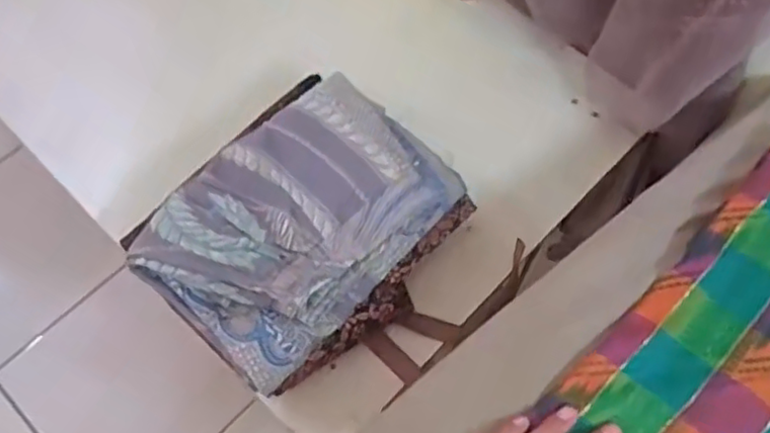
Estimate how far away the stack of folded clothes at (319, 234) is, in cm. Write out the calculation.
Edges: (198, 334), (415, 136)
Physical size: about 25.6 cm
Size in pixels = sqrt((415 - 198)^2 + (334 - 136)^2) = 294 px
Focal length: about 660 px
Distance = focal length * physical size / size in pixels = 660 * 25.6 / 294 = 57.5 cm
